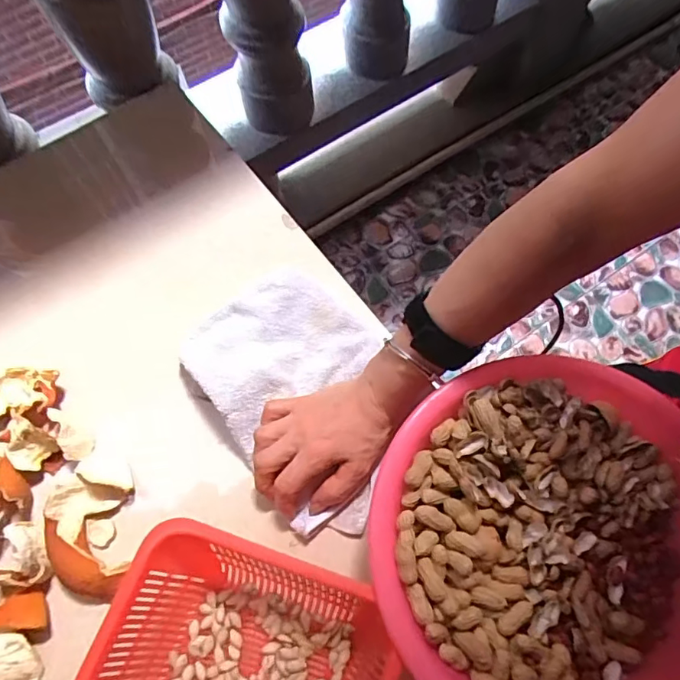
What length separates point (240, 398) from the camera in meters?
0.44

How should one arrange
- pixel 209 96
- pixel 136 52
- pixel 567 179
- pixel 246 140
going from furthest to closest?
pixel 209 96
pixel 246 140
pixel 136 52
pixel 567 179

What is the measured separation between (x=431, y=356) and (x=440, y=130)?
0.90 metres

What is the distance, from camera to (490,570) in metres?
0.36

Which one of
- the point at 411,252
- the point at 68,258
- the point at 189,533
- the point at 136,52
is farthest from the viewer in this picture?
the point at 411,252

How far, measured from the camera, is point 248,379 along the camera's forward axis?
1.483 ft

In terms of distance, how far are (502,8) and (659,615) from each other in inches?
41.66

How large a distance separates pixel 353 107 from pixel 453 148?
0.29 meters

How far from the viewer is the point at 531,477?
371 millimetres

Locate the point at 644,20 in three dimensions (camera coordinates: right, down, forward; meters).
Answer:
(0.716, -0.743, 1.217)

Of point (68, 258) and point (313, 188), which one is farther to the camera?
point (313, 188)

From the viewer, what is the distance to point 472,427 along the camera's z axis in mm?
373

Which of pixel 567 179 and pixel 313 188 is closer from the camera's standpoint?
pixel 567 179

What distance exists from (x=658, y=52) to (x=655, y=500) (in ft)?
4.12

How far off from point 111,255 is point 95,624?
0.34 meters

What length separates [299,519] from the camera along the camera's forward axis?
418 millimetres

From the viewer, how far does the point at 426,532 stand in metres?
0.35

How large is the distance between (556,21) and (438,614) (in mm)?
1149

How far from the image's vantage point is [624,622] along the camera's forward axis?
0.34 meters

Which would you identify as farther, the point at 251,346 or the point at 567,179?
the point at 251,346

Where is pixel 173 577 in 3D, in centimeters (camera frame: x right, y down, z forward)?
(-11.9, 17.3, 37.6)

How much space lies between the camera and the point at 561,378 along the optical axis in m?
0.39

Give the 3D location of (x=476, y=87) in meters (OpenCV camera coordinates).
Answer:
(0.285, -0.515, 1.091)
